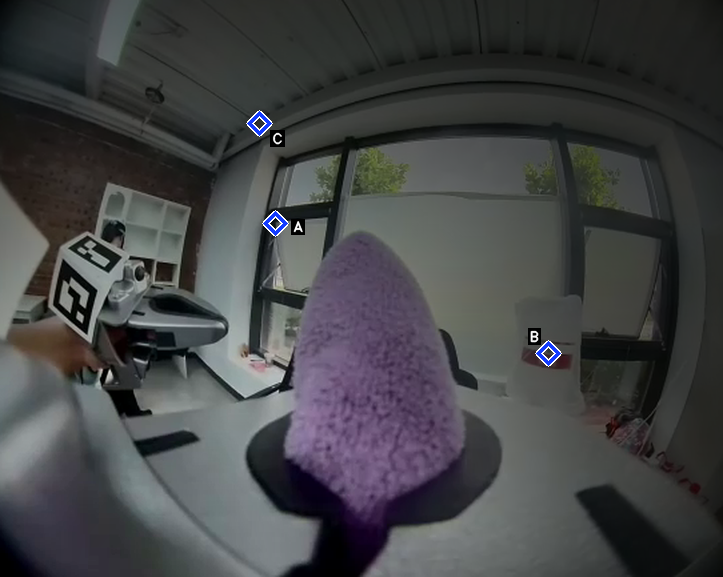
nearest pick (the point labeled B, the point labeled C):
The point labeled B.
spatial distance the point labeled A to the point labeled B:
2.5 metres.
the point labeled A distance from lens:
2.1 metres.
